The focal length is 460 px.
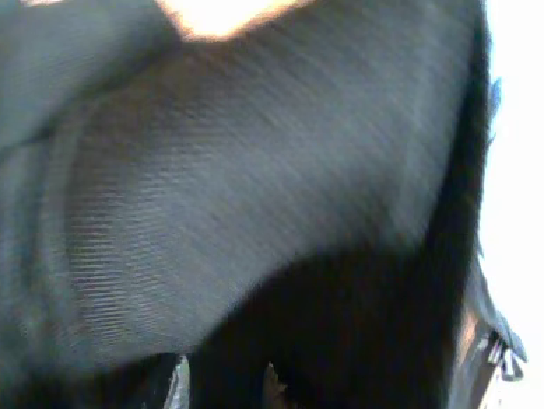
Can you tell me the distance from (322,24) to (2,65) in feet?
0.31

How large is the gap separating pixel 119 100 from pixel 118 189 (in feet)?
0.09

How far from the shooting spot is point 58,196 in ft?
0.38

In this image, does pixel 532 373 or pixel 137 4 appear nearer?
pixel 137 4

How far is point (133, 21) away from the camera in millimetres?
139

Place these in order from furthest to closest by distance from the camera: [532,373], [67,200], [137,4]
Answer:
[532,373]
[137,4]
[67,200]

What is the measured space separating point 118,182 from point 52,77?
35 millimetres

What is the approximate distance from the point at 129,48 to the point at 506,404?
0.51 metres

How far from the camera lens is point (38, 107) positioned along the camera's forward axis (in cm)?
11.9

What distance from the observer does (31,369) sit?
0.11m

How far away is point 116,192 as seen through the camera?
12.0 centimetres

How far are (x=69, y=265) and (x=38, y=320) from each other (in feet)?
0.05

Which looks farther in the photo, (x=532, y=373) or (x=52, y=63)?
(x=532, y=373)

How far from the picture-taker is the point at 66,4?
0.409 ft

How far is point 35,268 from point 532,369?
532mm

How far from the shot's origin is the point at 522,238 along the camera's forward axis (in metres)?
0.46

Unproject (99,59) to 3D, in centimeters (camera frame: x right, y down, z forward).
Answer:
(-5.1, -4.3, 13.1)

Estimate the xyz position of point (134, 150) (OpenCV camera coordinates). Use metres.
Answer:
(-0.038, -0.015, 0.124)

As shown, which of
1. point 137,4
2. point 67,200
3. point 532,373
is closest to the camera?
point 67,200

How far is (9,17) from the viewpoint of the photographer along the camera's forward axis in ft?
0.37

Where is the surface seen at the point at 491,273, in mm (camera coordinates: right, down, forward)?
(197, 63, 427)

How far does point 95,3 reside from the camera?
0.428 ft
